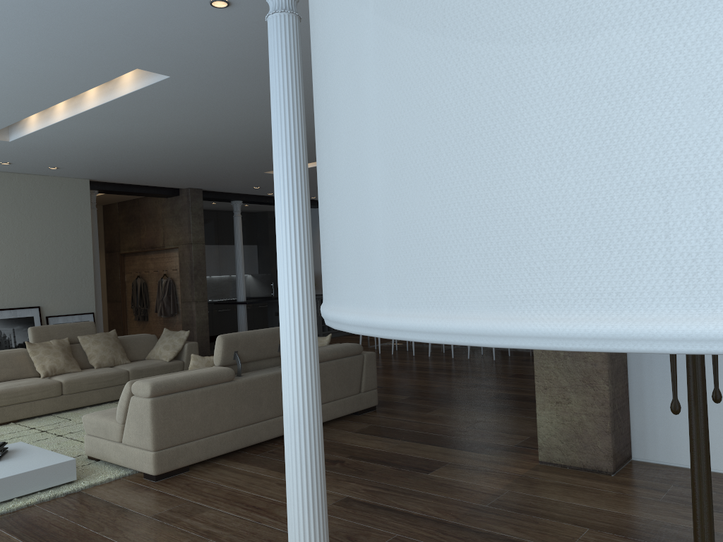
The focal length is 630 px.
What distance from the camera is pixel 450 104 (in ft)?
1.17

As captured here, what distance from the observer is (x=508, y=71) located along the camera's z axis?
0.33m

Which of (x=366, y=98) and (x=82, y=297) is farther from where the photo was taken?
(x=82, y=297)

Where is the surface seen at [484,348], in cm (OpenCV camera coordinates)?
(208, 132, 1055)

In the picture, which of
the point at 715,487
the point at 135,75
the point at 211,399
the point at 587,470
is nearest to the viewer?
the point at 715,487

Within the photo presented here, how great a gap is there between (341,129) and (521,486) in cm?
392

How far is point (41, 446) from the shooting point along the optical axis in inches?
215

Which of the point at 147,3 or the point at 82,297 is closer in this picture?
the point at 147,3

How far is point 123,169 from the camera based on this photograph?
873 centimetres

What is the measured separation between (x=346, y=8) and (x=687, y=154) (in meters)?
0.26

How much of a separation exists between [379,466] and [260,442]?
1142 mm

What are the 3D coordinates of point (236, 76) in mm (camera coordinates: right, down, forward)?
(-988, -1542, 4962)

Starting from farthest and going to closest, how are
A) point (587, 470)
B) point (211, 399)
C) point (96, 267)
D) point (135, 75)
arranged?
point (96, 267)
point (135, 75)
point (211, 399)
point (587, 470)

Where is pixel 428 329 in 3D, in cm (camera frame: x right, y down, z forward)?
(4, 3, 37)

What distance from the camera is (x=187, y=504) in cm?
392

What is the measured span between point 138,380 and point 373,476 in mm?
1817

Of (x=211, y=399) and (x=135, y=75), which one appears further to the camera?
(x=135, y=75)

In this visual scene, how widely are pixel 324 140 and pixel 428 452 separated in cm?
458

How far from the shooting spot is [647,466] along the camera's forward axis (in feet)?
13.9

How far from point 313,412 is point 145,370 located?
5.34m

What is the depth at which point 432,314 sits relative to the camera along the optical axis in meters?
0.37

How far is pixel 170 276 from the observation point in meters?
11.4

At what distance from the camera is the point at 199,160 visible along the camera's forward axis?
839 centimetres
